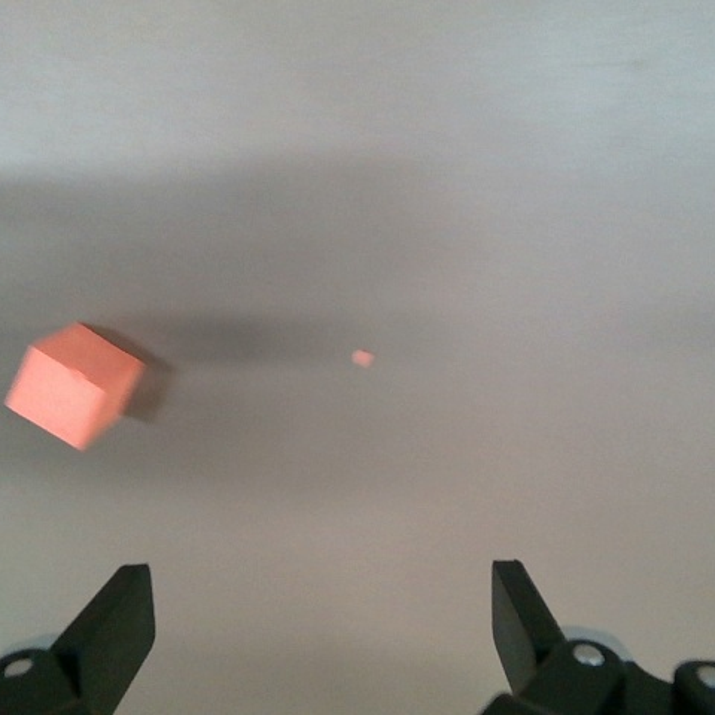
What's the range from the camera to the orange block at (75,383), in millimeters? 428 millimeters.
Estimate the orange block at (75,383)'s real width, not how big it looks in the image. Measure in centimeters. 8.3 centimeters.
